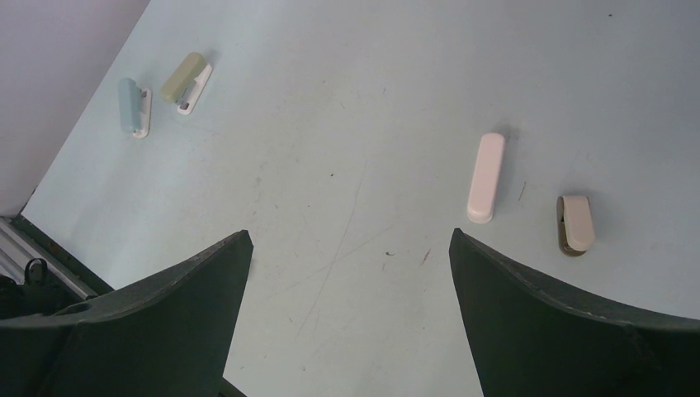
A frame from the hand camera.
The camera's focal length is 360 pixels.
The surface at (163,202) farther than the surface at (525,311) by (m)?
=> The surface at (163,202) is farther from the camera than the surface at (525,311) by 0.525 m.
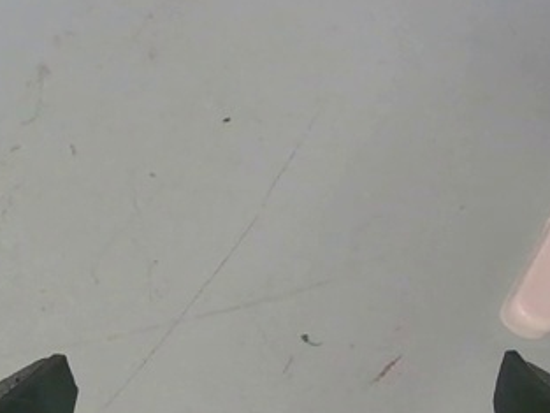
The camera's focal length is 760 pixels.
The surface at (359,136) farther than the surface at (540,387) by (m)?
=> The surface at (359,136) is farther from the camera than the surface at (540,387) by 0.340 m.
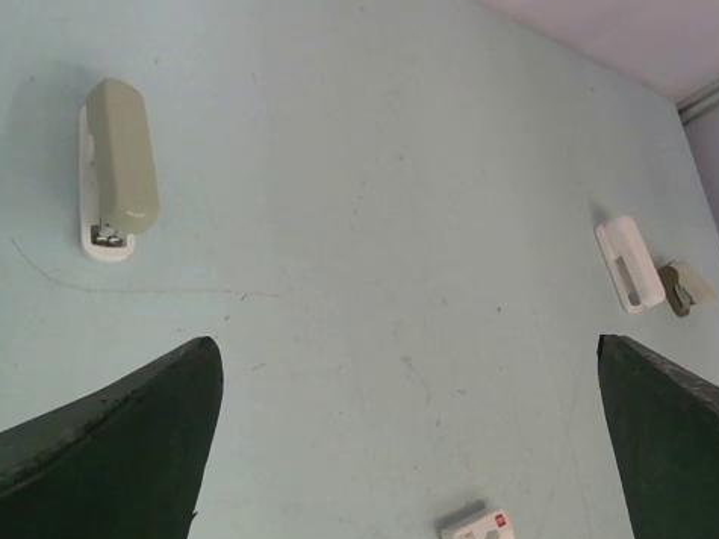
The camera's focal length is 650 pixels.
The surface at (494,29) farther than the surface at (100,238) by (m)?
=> The surface at (494,29) is farther from the camera than the surface at (100,238) by 0.352 m.
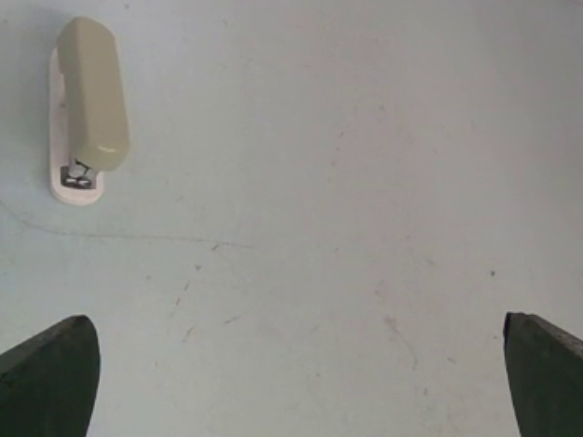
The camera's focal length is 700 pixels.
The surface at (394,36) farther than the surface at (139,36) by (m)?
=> The surface at (394,36) is farther from the camera than the surface at (139,36) by 0.147 m.
